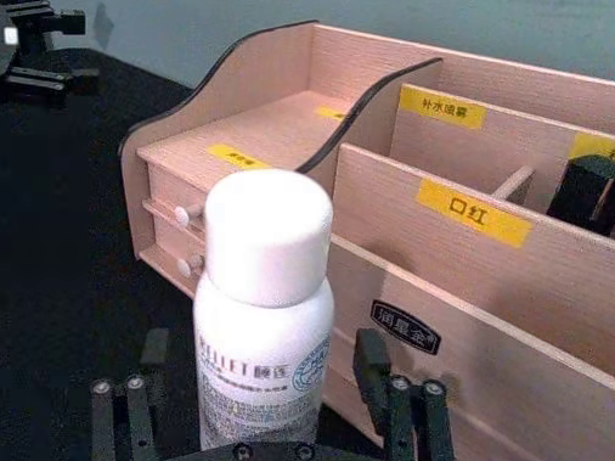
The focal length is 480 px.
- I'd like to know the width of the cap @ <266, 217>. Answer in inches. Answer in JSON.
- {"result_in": 1.3}
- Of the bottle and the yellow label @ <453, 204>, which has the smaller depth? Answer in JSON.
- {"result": "bottle"}
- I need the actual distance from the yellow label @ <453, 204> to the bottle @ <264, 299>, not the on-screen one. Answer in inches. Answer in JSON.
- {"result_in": 5.2}
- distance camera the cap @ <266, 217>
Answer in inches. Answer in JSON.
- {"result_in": 4.9}
